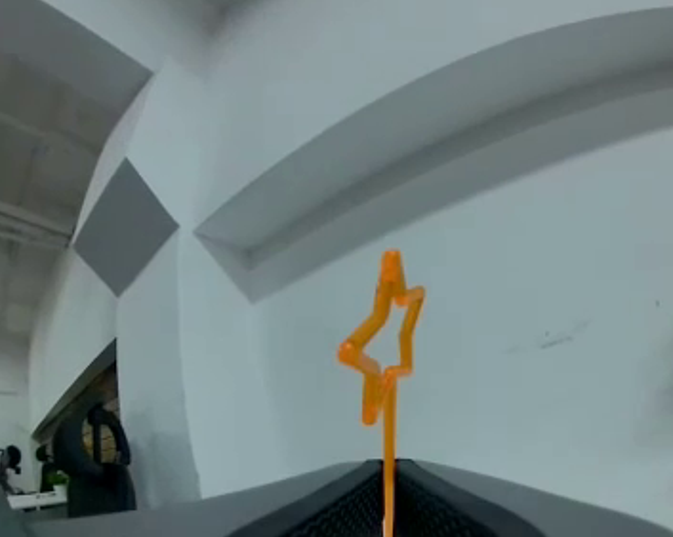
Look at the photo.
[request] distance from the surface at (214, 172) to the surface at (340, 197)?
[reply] 31.0 centimeters.
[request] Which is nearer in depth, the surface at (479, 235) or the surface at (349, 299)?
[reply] The surface at (479, 235).
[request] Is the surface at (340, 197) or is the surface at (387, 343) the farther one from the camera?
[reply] The surface at (340, 197).
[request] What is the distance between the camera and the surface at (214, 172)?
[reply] 68.7 centimeters.
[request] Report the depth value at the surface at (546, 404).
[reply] 31.4 centimeters.
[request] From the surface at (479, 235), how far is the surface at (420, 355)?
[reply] 23.1 centimeters.
